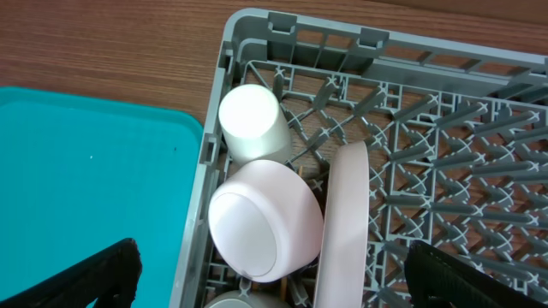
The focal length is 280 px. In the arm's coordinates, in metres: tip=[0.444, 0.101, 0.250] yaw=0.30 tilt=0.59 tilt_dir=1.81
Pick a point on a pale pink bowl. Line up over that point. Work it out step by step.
Pale pink bowl: at (265, 218)
Where the gripper would land: (264, 220)
Error right in the image: about 0.000 m
Error up in the image: about 0.001 m
Image right, in the arm's axes = (cos(yaw), sin(yaw)) = (cos(0.30), sin(0.30)) = (0.955, 0.296)
Image up, in the arm's axes = (-sin(yaw), cos(yaw)) = (-0.296, 0.955)
Move = error right * image right + error up * image up = 0.000 * (0.955, 0.296) + 0.001 * (-0.296, 0.955) = (0.000, 0.001) m
Target = tip + move = (0.444, 0.101) + (0.000, 0.001) = (0.444, 0.102) m
Length of the move = sqrt(0.000^2 + 0.001^2) = 0.001 m
Lined up before the move (within 0.02 m)? 0.001 < 0.02, so yes
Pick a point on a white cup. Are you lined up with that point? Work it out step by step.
White cup: at (251, 122)
Where the gripper would land: (264, 220)
Error right in the image: about -0.014 m
Error up in the image: about 0.088 m
Image right, in the arm's axes = (cos(yaw), sin(yaw)) = (cos(0.30), sin(0.30)) = (0.955, 0.296)
Image up, in the arm's axes = (-sin(yaw), cos(yaw)) = (-0.296, 0.955)
Move = error right * image right + error up * image up = -0.014 * (0.955, 0.296) + 0.088 * (-0.296, 0.955) = (-0.039, 0.080) m
Target = tip + move = (0.444, 0.101) + (-0.039, 0.080) = (0.405, 0.181) m
Length of the move = sqrt((-0.039)^2 + 0.080^2) = 0.089 m
Lined up (within 0.02 m)? 0.089 >= 0.02, so no
